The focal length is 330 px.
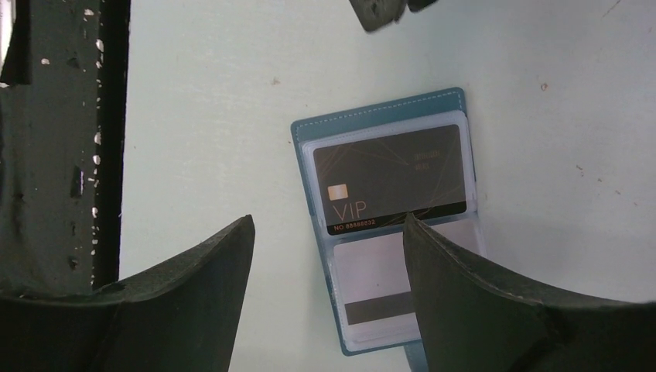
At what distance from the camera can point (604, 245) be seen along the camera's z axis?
8.59 inches

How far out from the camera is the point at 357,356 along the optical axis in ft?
0.754

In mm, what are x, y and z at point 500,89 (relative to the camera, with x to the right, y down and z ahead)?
(103, -58, 200)

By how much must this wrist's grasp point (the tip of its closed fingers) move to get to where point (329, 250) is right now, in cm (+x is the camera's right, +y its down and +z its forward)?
(0.1, 2.2, 5.4)

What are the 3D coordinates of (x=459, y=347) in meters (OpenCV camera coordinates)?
(0.033, 0.041, 0.085)

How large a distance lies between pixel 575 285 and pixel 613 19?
0.167 meters

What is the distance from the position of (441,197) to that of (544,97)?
0.289 ft

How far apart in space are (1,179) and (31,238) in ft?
0.130

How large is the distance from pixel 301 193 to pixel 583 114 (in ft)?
0.594

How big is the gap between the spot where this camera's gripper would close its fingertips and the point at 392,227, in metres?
0.065

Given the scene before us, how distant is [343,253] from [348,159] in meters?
0.056

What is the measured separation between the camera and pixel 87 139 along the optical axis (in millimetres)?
200

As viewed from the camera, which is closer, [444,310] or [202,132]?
[444,310]

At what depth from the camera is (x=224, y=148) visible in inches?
8.03

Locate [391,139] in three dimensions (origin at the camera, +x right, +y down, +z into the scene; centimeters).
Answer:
(3.5, -2.7, 19.3)

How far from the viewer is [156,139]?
0.665 ft

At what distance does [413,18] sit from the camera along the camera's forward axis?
19.2 centimetres

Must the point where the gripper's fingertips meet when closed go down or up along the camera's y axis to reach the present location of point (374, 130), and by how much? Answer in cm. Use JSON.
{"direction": "up", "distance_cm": 4.9}

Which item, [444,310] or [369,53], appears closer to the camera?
[444,310]

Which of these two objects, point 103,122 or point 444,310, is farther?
point 103,122

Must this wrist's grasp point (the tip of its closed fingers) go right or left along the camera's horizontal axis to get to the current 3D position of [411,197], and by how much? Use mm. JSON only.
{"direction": "right", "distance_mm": 49}

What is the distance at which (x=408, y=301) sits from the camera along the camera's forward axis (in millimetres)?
197

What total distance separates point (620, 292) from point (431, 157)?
167mm

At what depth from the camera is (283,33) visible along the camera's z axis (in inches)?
7.59

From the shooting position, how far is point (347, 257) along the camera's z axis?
19.9 centimetres
